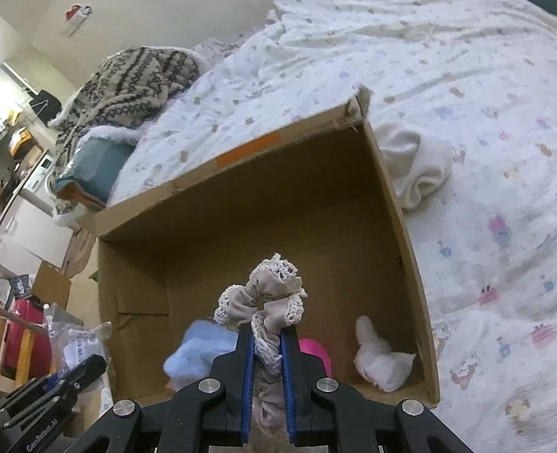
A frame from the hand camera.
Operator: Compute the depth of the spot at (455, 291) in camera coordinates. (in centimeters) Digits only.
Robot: 21
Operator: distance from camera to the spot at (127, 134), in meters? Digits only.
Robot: 0.64
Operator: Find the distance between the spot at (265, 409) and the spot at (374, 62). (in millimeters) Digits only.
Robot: 623
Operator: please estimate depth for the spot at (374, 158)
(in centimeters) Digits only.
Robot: 16
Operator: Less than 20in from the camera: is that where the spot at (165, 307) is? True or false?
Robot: True
